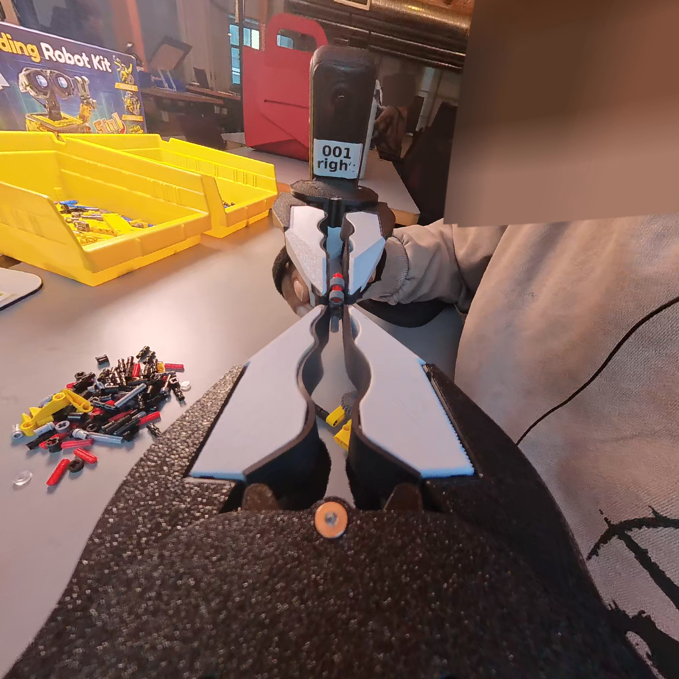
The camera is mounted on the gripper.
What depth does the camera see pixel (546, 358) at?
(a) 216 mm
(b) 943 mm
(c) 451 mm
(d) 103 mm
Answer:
a
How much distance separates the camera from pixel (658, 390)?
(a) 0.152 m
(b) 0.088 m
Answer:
a
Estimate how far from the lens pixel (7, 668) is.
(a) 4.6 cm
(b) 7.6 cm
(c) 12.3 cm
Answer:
c
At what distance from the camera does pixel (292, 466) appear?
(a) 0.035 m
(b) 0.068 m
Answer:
b
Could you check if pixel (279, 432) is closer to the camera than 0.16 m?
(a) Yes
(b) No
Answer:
a
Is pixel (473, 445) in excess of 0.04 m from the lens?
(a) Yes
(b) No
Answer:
a
